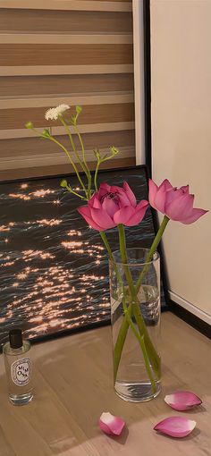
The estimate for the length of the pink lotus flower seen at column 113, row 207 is 0.3 ft.
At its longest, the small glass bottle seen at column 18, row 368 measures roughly 0.4 ft.
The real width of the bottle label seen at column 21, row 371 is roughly 0.1 ft.
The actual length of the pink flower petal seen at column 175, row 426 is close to 0.2 ft.
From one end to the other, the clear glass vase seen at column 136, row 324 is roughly 0.8 ft.
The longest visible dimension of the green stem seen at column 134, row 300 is 0.9 ft.
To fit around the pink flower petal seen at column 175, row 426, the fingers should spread 0.1 ft.
